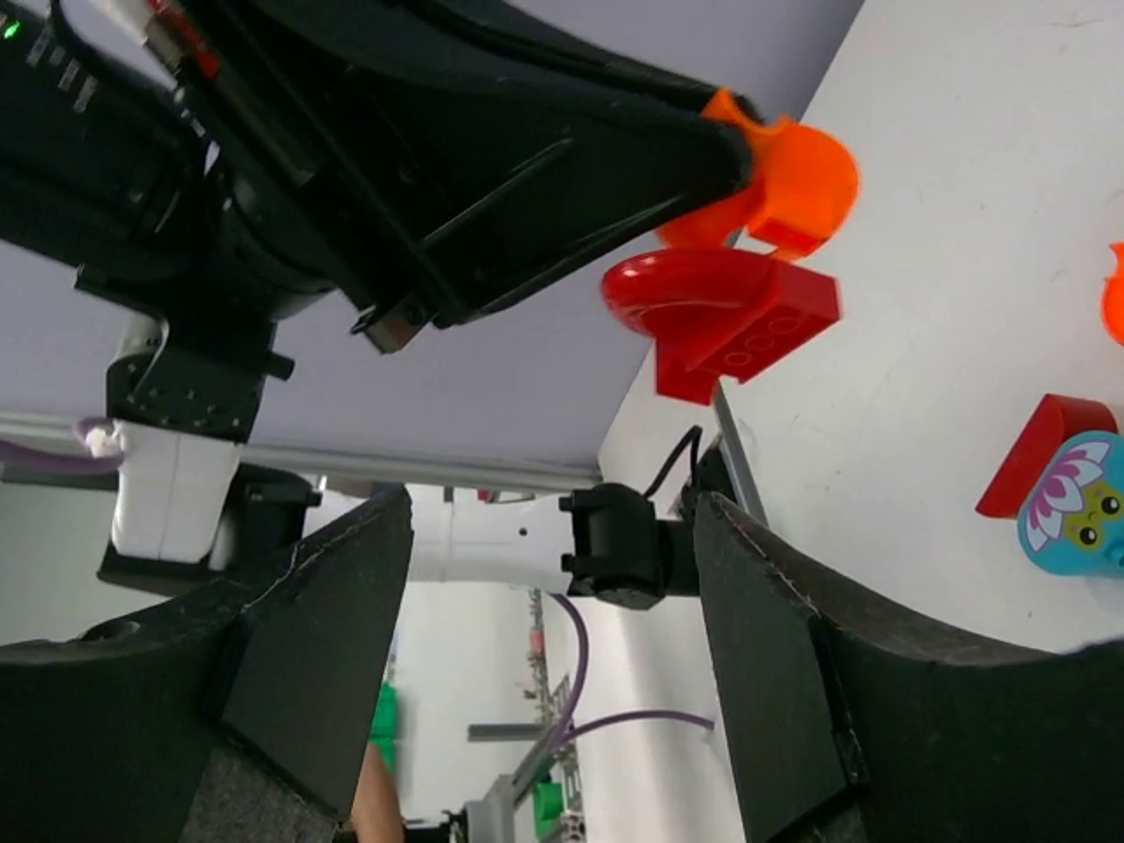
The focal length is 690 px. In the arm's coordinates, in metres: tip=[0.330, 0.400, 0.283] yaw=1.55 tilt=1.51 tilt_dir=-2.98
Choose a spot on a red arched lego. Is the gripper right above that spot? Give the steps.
Red arched lego: at (719, 317)
Spot straight below the gripper: right of the image
Gap right in the image: about 0.032 m (measured in the arm's xy plane; from this camera angle, the point appears left of the landing spot)
Gap up in the image: about 0.034 m
Image right, in the arm's axes = (cos(yaw), sin(yaw)) = (cos(1.55), sin(1.55)) = (0.021, 1.000)
Image up, in the arm's axes = (-sin(yaw), cos(yaw)) = (-1.000, 0.021)
Move = gap right * image right + gap up * image up = 0.032 * (0.021, 1.000) + 0.034 * (-1.000, 0.021) = (-0.033, 0.033) m
Goal = tip + move = (0.330, 0.400) + (-0.033, 0.033) = (0.297, 0.433) m
Distance to move = sqrt((-0.033)^2 + 0.033^2) = 0.047 m
Lined up (within 0.02 m)? 0.047 >= 0.02, so no
